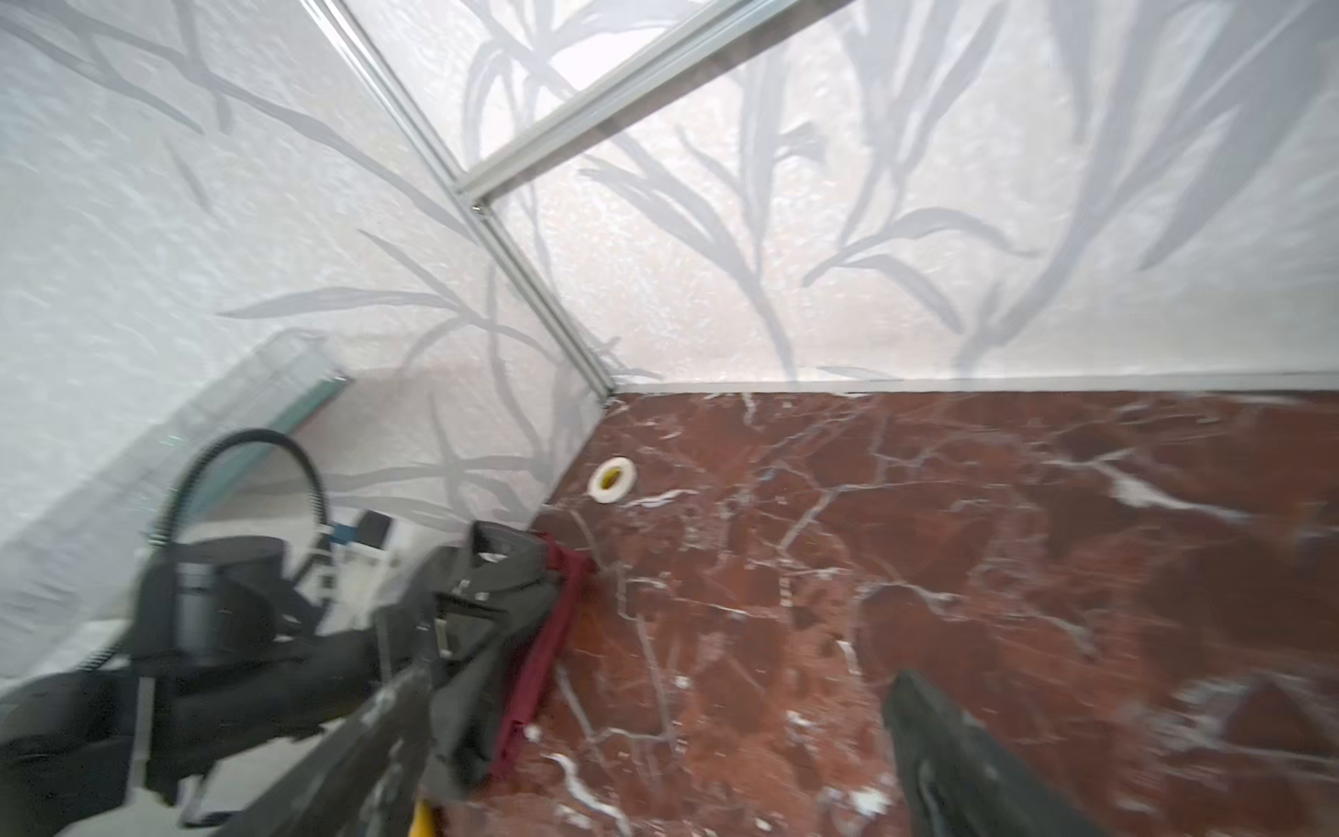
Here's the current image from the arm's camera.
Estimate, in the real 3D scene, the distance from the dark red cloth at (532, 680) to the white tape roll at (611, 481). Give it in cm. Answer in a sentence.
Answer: A string stretched from the dark red cloth at (532, 680) to the white tape roll at (611, 481) would measure 27.4 cm.
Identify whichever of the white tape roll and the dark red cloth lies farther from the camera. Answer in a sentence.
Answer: Of the white tape roll and the dark red cloth, the one with the larger depth is the white tape roll.
